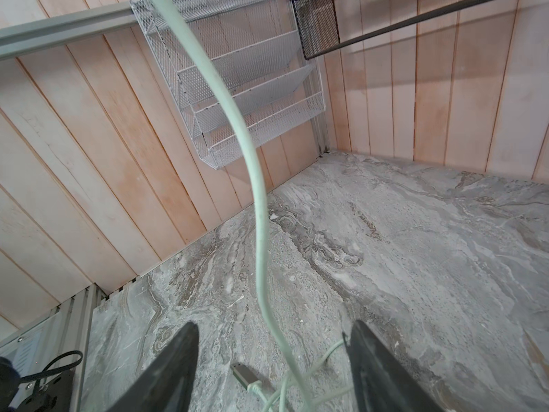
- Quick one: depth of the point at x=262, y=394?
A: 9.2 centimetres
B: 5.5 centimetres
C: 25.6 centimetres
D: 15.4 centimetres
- C
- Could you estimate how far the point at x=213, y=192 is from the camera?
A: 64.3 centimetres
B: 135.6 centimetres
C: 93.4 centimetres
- A
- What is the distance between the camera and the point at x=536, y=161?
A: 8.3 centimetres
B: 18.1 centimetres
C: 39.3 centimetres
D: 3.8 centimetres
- C
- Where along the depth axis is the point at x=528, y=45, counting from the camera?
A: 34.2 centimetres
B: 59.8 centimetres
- A
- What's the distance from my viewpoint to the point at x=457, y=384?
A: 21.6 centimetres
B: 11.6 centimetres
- A
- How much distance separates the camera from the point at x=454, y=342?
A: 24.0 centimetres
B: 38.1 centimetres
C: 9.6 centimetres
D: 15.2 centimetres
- A
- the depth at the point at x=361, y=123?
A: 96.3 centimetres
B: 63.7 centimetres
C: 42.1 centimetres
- B
